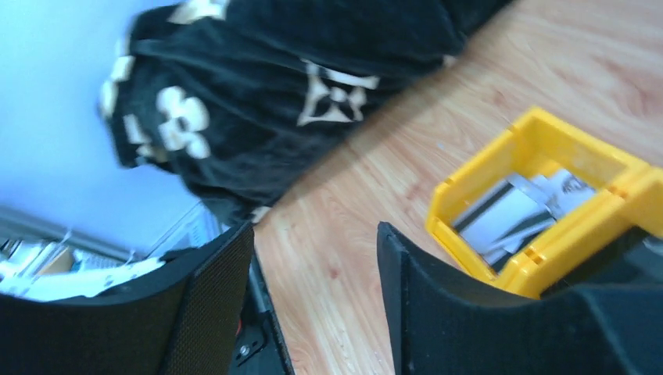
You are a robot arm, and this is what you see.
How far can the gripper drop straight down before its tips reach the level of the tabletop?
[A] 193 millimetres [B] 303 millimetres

B

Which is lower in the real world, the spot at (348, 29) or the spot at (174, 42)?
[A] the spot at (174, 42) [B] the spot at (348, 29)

B

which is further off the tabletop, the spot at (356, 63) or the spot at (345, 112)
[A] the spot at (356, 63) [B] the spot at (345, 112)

A

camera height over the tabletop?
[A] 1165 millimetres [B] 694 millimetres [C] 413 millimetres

C

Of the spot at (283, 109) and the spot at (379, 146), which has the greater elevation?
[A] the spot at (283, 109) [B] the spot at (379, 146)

A

